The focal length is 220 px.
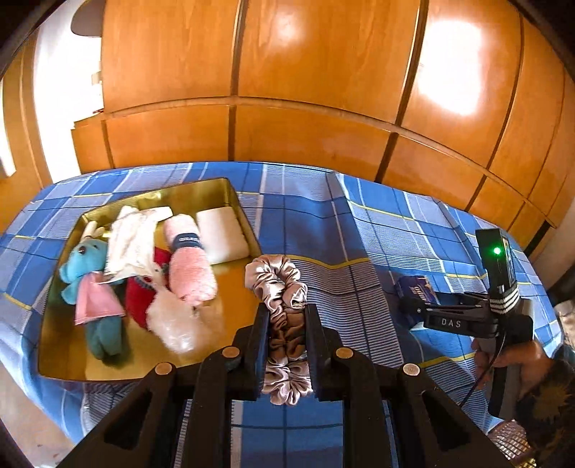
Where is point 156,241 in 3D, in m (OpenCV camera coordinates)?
(-0.175, -0.013, 0.263)

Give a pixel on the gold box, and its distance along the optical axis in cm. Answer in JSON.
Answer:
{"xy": [201, 190], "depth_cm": 32.0}

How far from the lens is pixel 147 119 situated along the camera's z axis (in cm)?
38.5

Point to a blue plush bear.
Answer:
(89,284)

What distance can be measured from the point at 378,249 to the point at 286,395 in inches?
10.84

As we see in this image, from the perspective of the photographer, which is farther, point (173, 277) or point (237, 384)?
point (173, 277)

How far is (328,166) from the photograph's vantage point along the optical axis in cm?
49.6

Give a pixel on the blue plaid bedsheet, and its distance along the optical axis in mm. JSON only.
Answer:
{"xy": [359, 223], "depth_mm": 360}

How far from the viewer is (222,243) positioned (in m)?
0.265

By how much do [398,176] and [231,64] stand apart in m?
0.481

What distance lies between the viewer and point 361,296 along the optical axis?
0.254 m

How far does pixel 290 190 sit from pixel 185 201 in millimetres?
194

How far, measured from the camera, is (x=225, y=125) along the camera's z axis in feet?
1.383

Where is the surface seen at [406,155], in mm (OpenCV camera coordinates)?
(304, -241, 458)

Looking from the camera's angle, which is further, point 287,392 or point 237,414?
point 237,414

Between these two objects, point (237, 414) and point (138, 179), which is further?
point (138, 179)

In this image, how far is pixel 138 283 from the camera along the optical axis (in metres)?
0.195

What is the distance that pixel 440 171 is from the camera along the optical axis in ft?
1.562

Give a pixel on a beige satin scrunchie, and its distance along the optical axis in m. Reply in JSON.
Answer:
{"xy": [280, 288], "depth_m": 0.123}

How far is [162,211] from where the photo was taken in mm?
223

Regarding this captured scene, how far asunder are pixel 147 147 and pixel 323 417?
0.633 m
